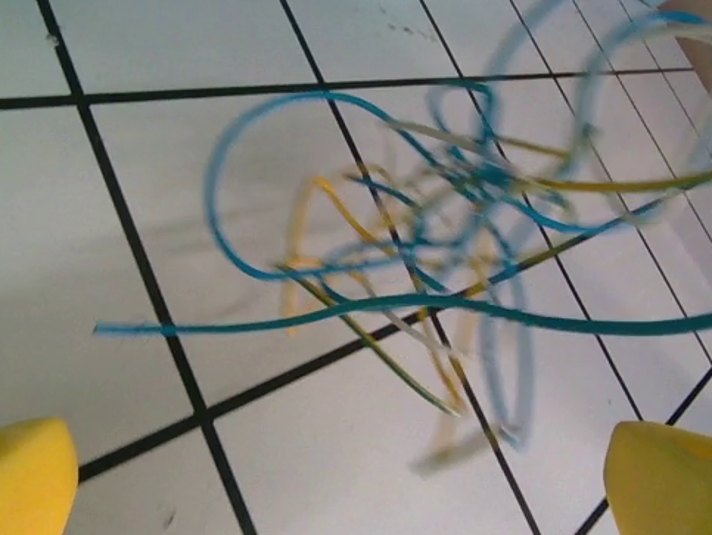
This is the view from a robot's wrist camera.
[request] Which one is farther, camera-wise: the spot at pixel (177, 59) or the spot at pixel (512, 130)?
[reply] spot at pixel (512, 130)
[request] If I'm looking through this camera, how far away is the spot at pixel (164, 503) in cm? Digits only.
[reply] 14.4
[request] Who's closer to the camera, the spot at pixel (289, 447) or the spot at pixel (479, 327)?
[reply] spot at pixel (289, 447)
[request] Report the depth value at the spot at pixel (204, 447). (in cm) Digits only.
[reply] 15.5
[request] From the camera, how far is the spot at pixel (251, 43) in cm? Digits only.
[reply] 21.9
[request] Judging from the image, how far is the spot at pixel (164, 503) from the spot at pixel (289, 447) in cm? Digits only.
[reply] 3.9
[request] How far do you reckon the spot at pixel (177, 59) is from the spot at pixel (512, 130) in cm? Digits only.
[reply] 18.7
